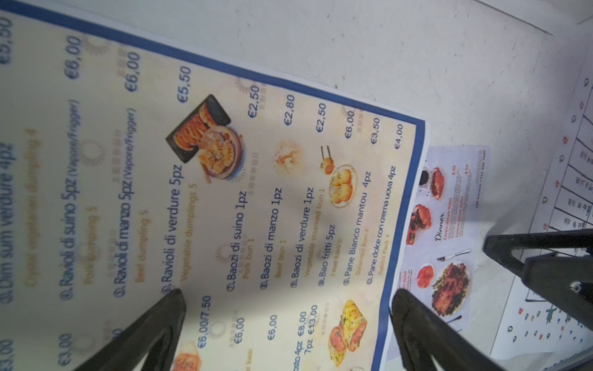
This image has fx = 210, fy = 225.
**Question:** Find the distance between the card at <449, 231> and the camera. Measure in inches. A rough figure will do.
**Answer:** Roughly 6 inches

**Question:** What's the left-right separation from the fingertips to the card at <449, 231>? Measure in inches. A rough figure will do.
**Answer:** 5 inches to the right

